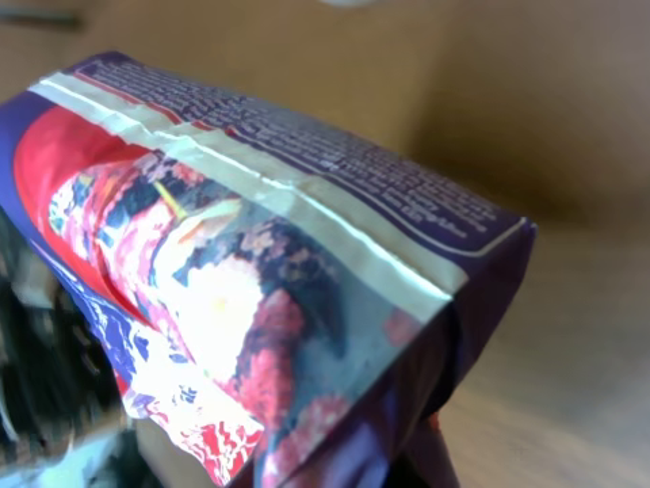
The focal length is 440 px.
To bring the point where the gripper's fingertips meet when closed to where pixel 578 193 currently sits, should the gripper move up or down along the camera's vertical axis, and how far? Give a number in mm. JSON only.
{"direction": "up", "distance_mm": 53}

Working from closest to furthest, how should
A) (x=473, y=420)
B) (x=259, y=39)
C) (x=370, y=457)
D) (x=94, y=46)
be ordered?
(x=370, y=457) < (x=473, y=420) < (x=259, y=39) < (x=94, y=46)

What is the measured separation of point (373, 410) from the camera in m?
0.062

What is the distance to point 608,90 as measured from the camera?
145 millimetres

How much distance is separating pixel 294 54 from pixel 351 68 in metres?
0.054

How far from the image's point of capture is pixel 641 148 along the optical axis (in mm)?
142

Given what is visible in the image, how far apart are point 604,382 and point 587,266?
4.6cm

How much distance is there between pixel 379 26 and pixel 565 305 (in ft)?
0.505

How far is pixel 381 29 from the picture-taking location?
0.214 meters

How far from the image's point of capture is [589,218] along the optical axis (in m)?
0.159

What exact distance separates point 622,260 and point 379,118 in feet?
0.420

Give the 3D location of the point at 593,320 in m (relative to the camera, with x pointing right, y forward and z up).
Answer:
(0.102, 0.165, -0.029)

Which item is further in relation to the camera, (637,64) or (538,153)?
(538,153)

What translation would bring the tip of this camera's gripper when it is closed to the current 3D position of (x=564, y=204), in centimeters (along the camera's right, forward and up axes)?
(9.0, 6.9, 5.0)

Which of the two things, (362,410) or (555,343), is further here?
(555,343)

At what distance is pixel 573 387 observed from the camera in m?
0.177

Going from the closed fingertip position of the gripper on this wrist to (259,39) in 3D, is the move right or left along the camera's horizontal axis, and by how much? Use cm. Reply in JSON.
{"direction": "left", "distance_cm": 4.5}

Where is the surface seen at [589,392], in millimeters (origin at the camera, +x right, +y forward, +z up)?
(105, 172, -59)

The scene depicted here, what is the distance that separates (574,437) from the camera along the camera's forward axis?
0.594 feet

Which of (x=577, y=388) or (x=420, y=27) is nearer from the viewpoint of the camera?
(x=577, y=388)

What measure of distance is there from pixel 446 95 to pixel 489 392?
14.1cm

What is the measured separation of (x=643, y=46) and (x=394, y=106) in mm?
106

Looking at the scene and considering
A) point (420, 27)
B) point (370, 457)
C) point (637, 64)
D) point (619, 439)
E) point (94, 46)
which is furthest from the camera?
point (94, 46)

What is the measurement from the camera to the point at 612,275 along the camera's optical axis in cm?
15.7

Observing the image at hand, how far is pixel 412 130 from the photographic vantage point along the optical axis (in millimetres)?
213

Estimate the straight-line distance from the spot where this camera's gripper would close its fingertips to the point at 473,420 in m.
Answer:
0.157

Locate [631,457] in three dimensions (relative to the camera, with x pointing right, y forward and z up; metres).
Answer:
(0.117, 0.165, -0.081)
